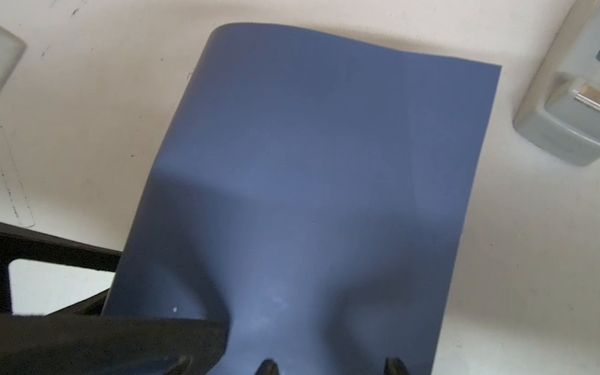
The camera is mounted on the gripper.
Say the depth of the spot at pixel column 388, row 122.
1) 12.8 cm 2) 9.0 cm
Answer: 1
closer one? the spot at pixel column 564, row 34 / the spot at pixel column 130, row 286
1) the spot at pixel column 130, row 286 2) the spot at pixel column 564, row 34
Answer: 1
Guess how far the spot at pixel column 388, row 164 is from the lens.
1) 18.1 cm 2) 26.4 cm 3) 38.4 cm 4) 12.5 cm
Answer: 4
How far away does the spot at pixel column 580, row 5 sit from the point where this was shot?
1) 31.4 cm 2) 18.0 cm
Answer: 2
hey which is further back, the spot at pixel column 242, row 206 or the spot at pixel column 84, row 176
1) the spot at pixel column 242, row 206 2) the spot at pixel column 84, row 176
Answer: 2
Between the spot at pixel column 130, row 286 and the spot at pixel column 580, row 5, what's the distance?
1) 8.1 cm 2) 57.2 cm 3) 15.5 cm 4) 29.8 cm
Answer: 4
